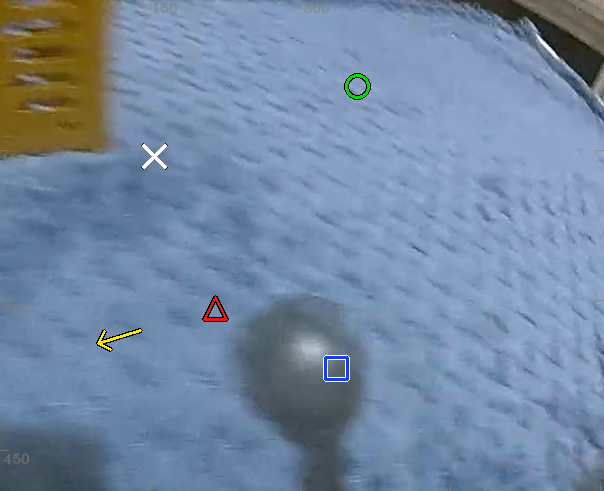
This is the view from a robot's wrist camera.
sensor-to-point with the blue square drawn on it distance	6.5 inches
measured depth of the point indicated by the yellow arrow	5.8 inches
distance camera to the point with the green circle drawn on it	11.7 inches
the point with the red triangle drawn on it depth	6.6 inches
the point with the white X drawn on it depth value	8.4 inches
